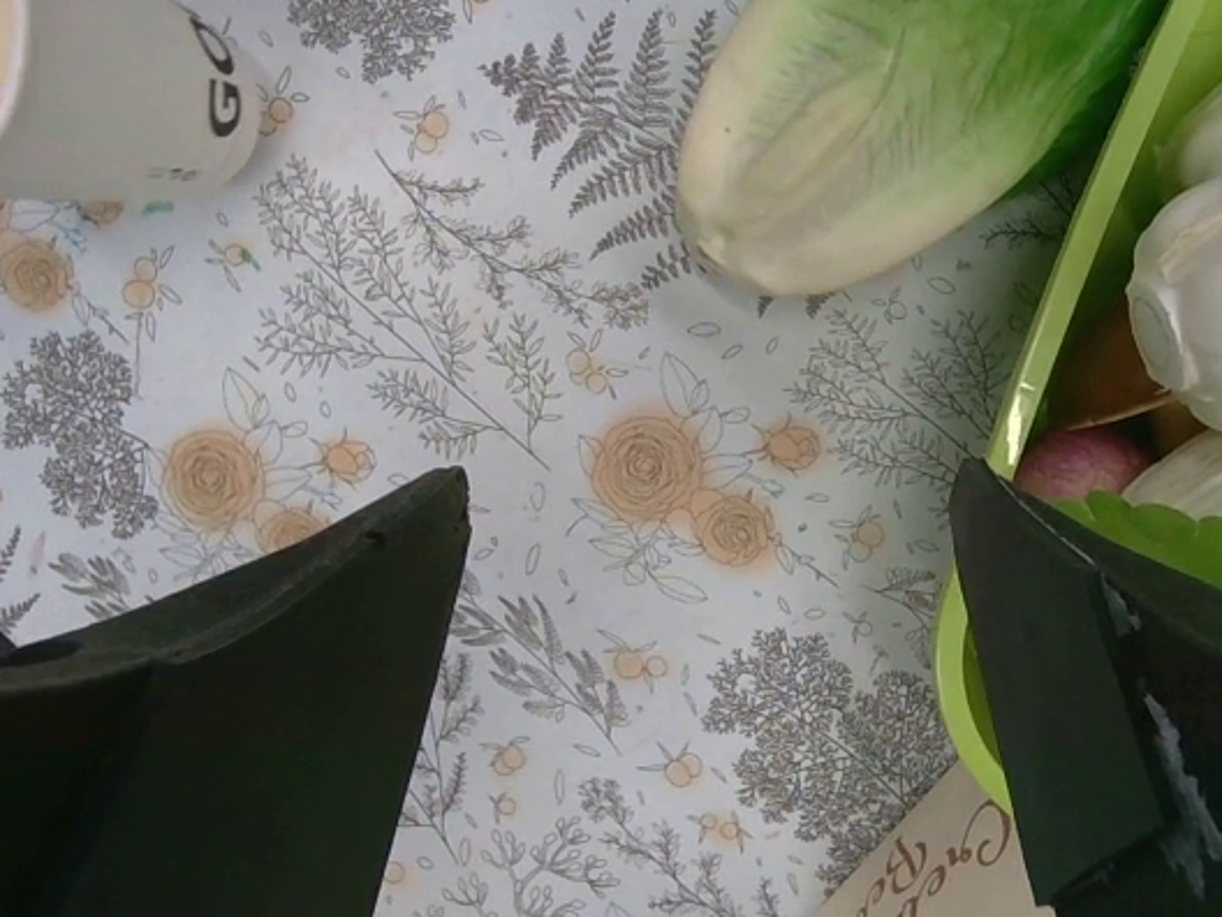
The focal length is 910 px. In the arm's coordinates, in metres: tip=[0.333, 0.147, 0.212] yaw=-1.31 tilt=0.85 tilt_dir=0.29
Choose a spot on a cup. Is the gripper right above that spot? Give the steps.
Cup: at (112, 96)
Spot straight below the gripper: (733, 410)
Offset right in the image: about -0.163 m
Offset up in the image: about 0.090 m
Image right, in the arm's axes = (cos(yaw), sin(yaw)) = (cos(-1.31), sin(-1.31)) = (0.258, -0.966)
Image up, in the arm's axes = (-sin(yaw), cos(yaw)) = (0.966, 0.258)
Move = offset right * image right + offset up * image up = -0.163 * (0.258, -0.966) + 0.090 * (0.966, 0.258) = (0.045, 0.181) m
New position = tip + move = (0.333, 0.147) + (0.045, 0.181) = (0.378, 0.328) m
Length of the move = sqrt(0.045^2 + 0.181^2) = 0.187 m
Lined up (within 0.02 m)? 0.187 >= 0.02, so no
